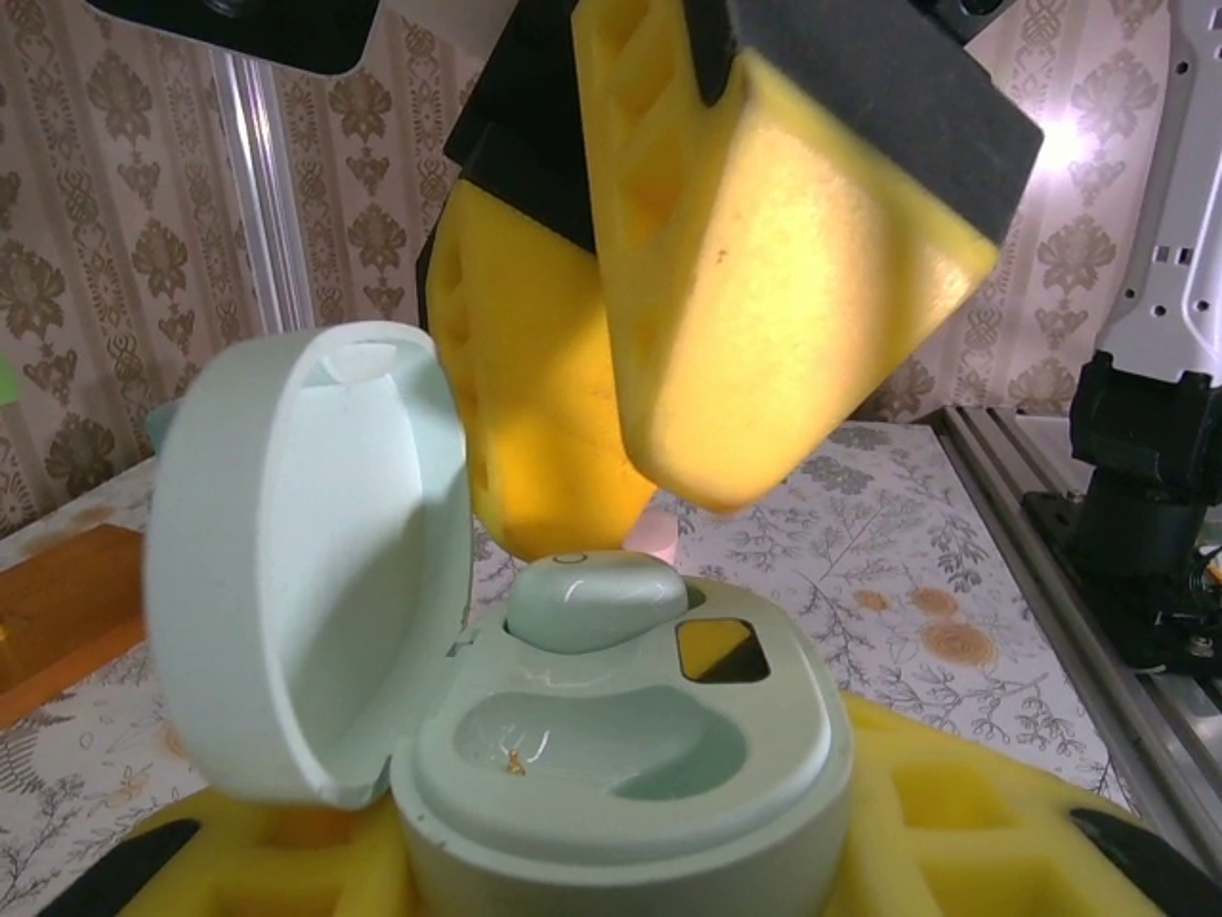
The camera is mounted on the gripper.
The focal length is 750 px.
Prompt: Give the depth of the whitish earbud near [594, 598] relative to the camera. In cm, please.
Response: Its depth is about 8.0 centimeters.

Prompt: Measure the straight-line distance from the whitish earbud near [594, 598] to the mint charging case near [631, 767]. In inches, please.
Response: About 0.8 inches apart.

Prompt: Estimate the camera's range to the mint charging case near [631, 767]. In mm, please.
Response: That's 62 millimeters.

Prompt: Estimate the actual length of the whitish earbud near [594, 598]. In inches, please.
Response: About 0.8 inches, I think.

